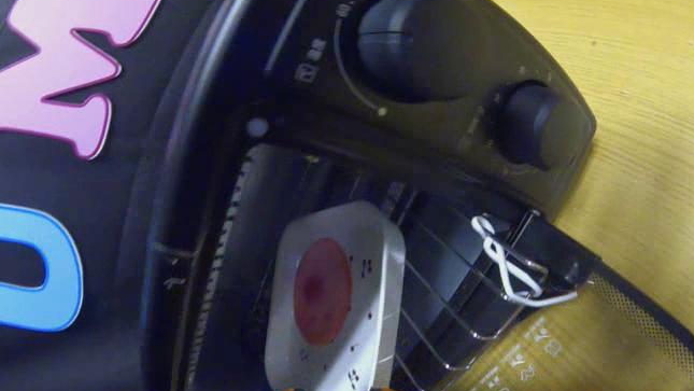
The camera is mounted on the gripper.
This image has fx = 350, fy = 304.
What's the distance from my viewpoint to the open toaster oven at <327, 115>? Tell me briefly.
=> Somewhere near 3.6 inches.
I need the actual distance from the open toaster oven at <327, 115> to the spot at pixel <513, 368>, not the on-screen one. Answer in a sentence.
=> They're about 7.4 inches apart.
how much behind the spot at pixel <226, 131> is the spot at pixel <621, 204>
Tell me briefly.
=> By about 2.6 inches.
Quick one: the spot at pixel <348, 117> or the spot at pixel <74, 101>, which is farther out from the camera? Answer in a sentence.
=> That's the spot at pixel <74, 101>.
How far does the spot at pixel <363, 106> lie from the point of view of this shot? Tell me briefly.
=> Around 3.6 inches.
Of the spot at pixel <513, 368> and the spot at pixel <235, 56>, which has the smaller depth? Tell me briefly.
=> the spot at pixel <235, 56>
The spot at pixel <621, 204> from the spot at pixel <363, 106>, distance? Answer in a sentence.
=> It comes to 6.1 inches.
